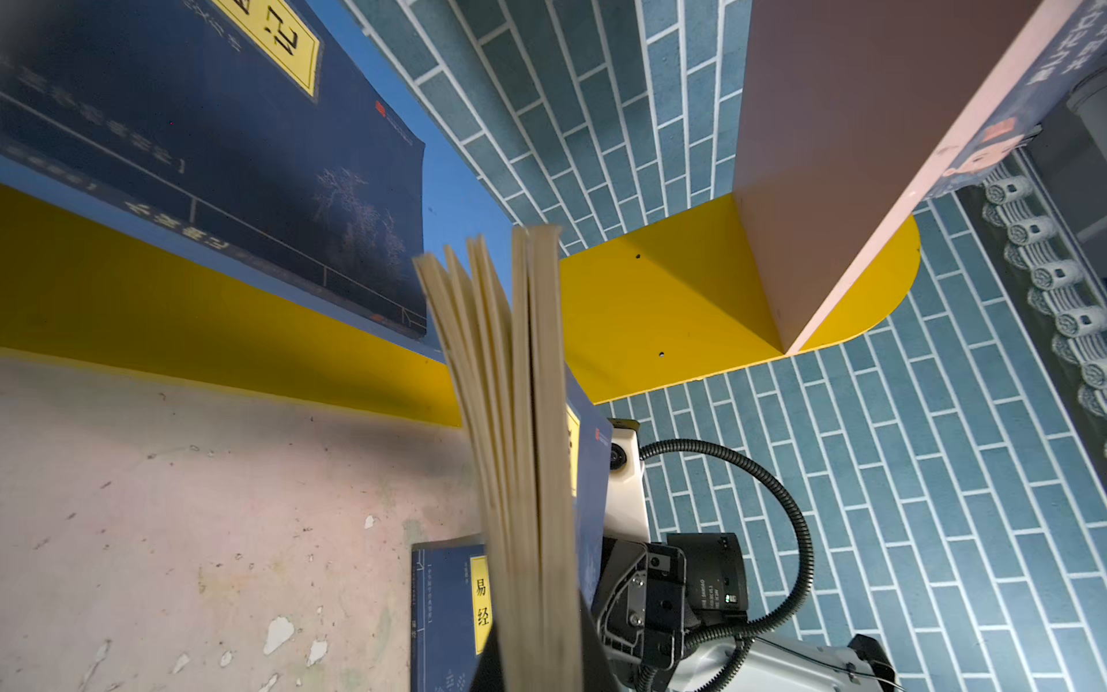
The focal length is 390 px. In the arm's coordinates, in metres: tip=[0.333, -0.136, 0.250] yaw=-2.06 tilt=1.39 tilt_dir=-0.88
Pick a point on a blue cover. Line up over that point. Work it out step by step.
Blue cover: pixel (151, 109)
Going straight down, the gripper lands at: (43, 659)
Error right in the picture ≈ -0.104 m (measured in the arm's xy plane; from this camera angle, the point appears right of the landing spot)
Error up in the picture ≈ 0.120 m
Picture right, in the arm's axes = (cos(yaw), sin(yaw)) = (cos(-2.06), sin(-2.06)) = (-0.470, -0.883)
Picture up, in the arm's axes = (-sin(yaw), cos(yaw)) = (0.883, -0.470)
Move = error right × picture right + error up × picture up = -0.104 × (-0.470, -0.883) + 0.120 × (0.883, -0.470) = (0.155, 0.035) m
Goal = tip + move = (0.333, -0.136) + (0.155, 0.035) = (0.488, -0.101) m
Length of the move = √(0.155² + 0.035²) = 0.159 m
Lined up before the move (within 0.02 m)? 0.159 ≥ 0.02, so no
